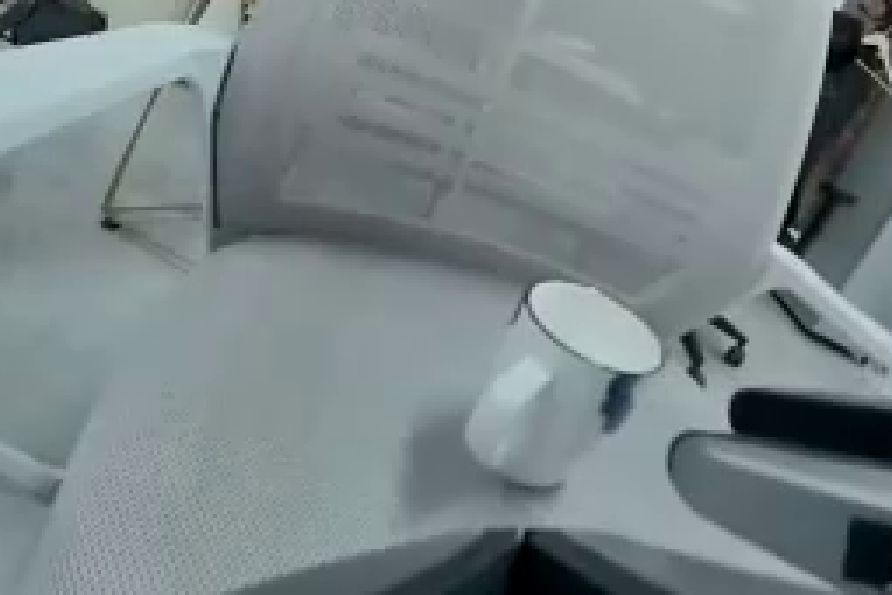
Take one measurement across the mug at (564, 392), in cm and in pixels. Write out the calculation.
True size ≈ 6.2 cm
Opposite edges: (498, 359), (620, 420)
Apparent size = √((620 − 498)² + (420 − 359)²) = 136 px
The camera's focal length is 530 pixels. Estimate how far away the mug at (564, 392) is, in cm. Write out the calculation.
Distance = focal length × true size / apparent size = 530 × 6.2 / 136 = 24.2 cm
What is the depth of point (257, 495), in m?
0.210
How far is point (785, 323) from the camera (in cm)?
221.5
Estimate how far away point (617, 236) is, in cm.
46.0
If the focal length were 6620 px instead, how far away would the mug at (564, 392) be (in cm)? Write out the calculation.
Distance = focal length × true size / apparent size = 6620 × 6.2 / 136 = 301.8 cm
